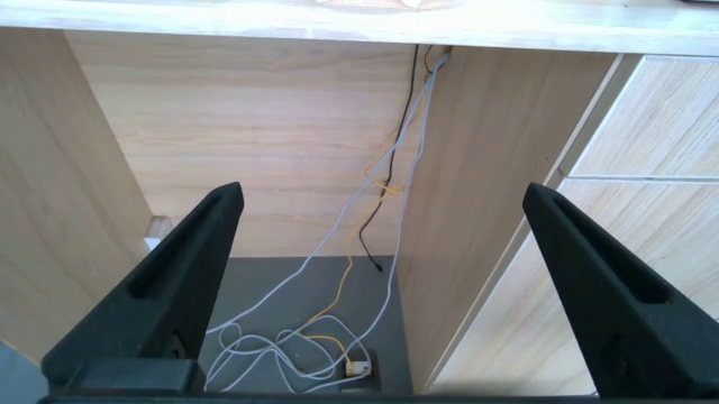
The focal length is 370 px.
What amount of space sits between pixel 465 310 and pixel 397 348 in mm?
504

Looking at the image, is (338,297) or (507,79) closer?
(507,79)

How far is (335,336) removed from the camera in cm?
110.8

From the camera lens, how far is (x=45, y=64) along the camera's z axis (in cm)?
70.3

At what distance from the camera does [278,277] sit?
1216mm

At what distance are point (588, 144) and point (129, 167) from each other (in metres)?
1.02

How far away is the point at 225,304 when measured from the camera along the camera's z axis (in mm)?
1159

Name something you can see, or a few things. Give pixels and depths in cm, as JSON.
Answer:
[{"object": "wood panel", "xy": [258, 146], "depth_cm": 95.3}]

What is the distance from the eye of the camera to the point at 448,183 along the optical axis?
74.7 centimetres

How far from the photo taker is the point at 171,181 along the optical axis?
3.354 feet

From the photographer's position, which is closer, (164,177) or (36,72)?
(36,72)

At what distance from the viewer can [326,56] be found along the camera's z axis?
0.80 meters

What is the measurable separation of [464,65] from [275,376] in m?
0.90

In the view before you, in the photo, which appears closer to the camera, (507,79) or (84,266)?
(507,79)

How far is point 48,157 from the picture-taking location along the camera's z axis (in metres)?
0.71

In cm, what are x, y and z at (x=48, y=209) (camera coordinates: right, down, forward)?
(-58.0, -0.5, 70.3)

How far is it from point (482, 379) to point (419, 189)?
0.46 m

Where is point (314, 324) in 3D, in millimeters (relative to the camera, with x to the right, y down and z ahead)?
(-137, 339, 1125)
